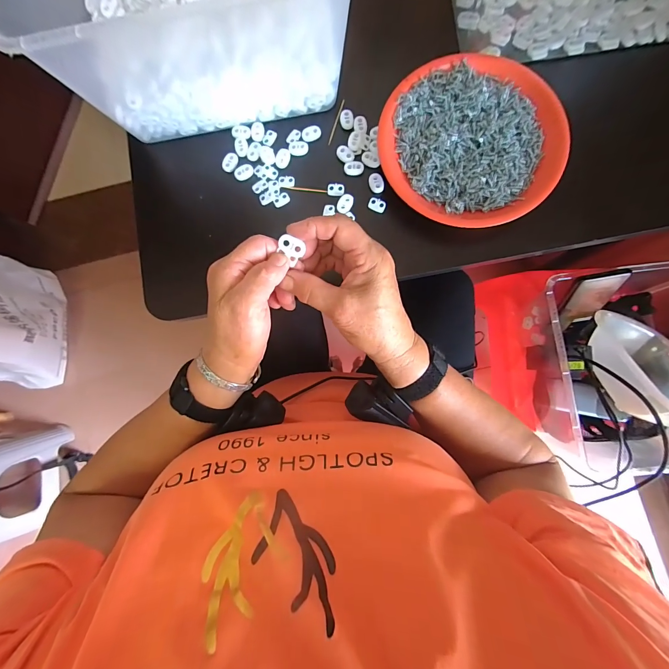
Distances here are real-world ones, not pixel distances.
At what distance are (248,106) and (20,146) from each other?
4.538ft

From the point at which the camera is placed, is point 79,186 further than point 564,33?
Yes

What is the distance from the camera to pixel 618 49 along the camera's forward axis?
0.37 meters

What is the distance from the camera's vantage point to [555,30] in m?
0.36

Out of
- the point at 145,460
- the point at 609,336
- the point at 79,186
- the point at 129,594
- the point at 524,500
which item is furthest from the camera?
the point at 79,186

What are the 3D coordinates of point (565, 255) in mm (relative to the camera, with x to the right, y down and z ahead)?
(570, -195, 780)

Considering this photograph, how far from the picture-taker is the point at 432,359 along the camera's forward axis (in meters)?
0.28

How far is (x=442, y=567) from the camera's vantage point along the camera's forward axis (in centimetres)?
16.9

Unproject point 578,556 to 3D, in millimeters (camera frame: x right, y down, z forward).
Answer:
(141, 128, 183)

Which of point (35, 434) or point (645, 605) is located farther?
point (35, 434)

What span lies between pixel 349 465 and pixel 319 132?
0.36 metres

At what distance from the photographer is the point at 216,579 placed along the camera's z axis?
173 mm

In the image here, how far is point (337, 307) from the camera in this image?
0.25m

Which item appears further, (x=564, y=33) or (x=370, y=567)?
(x=564, y=33)

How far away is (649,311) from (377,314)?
0.66 meters

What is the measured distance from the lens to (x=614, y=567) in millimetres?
179

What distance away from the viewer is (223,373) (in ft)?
0.83

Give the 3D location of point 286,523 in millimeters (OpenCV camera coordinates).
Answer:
(-29, 115, 194)

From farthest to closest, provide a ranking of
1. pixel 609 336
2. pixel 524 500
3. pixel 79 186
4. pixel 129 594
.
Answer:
pixel 79 186 → pixel 609 336 → pixel 524 500 → pixel 129 594

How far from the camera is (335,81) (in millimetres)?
347

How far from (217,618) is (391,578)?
3.55 inches

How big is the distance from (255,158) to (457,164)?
0.757 feet

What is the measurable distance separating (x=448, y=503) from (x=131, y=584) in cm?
18.8
